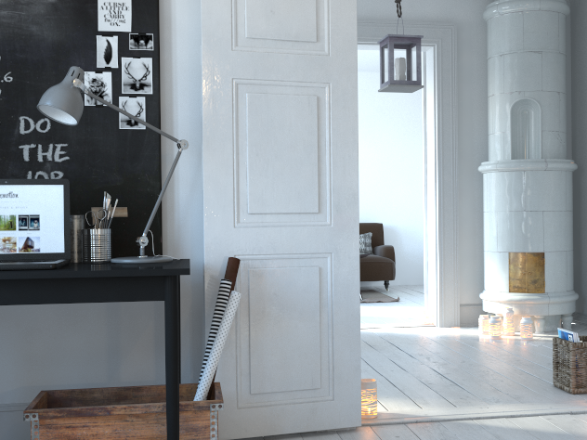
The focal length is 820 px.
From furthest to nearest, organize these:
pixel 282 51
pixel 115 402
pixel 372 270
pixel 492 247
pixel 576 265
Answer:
pixel 372 270, pixel 576 265, pixel 492 247, pixel 282 51, pixel 115 402

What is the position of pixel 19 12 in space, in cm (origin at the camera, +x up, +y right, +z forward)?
(83, -109, 336)

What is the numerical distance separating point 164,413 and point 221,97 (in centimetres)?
126

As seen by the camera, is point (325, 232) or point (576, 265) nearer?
point (325, 232)

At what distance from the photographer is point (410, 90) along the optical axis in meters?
5.13

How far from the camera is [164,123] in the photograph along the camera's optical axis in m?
3.48

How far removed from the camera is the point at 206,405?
289 cm

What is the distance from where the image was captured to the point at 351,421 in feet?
11.5

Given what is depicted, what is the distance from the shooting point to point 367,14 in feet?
21.9

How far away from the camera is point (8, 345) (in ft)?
11.2

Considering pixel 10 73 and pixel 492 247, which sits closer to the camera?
pixel 10 73

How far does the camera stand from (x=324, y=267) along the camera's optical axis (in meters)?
3.48

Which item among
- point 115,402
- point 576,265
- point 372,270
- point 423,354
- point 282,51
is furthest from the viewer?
point 372,270

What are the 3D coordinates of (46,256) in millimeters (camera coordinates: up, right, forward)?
(-133, -893, 3051)

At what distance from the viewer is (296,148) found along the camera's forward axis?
3.44 metres

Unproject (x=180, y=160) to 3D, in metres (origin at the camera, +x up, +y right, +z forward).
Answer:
(0.25, -0.47, 3.49)

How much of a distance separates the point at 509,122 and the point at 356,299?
335 cm

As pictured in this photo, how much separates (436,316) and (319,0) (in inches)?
152

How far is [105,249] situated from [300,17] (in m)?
1.24

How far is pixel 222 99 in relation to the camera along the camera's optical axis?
3.35m

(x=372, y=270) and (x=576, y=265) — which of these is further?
(x=372, y=270)

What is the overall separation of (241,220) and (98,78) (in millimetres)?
812

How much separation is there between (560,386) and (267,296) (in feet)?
5.97
